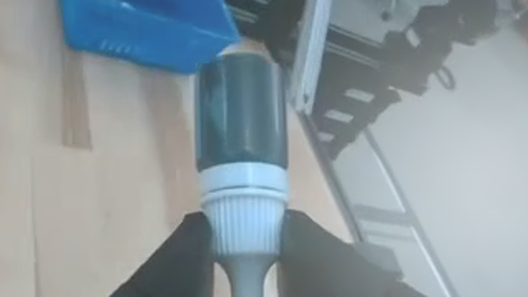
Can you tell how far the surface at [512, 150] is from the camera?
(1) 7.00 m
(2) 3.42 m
2
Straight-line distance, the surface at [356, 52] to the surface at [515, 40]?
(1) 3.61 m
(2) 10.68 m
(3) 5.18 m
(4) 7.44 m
3
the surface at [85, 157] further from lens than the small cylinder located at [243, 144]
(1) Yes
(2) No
1
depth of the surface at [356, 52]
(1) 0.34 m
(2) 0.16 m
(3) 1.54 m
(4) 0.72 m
4
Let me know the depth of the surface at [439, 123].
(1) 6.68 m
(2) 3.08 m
2
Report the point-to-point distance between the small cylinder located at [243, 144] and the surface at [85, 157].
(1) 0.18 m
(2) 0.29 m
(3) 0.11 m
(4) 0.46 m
2
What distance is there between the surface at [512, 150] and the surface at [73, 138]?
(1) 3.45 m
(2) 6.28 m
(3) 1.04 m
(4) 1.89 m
1
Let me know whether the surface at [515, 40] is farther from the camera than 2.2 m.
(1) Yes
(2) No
1
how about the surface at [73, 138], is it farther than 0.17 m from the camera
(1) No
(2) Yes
2
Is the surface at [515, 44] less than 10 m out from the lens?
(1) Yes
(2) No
1
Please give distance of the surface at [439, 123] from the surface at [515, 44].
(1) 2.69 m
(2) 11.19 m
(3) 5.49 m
1
